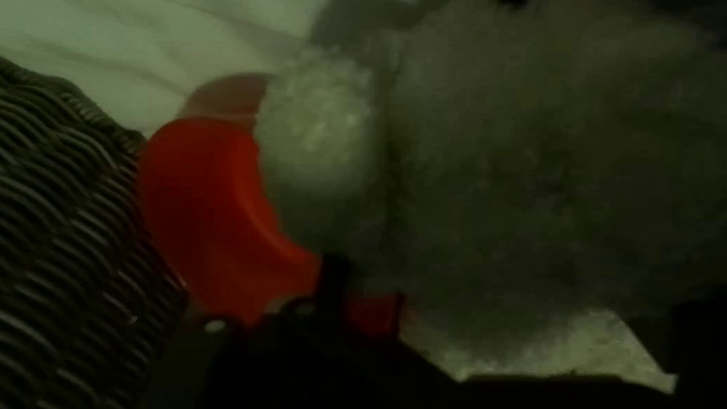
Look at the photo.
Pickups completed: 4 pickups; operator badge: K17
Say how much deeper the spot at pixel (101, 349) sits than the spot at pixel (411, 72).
81 millimetres.
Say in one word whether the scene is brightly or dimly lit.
Dimly
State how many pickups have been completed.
4 pickups
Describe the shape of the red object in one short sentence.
It has a smooth, rounded, curving shape.
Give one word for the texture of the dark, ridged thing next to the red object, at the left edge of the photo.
Woven
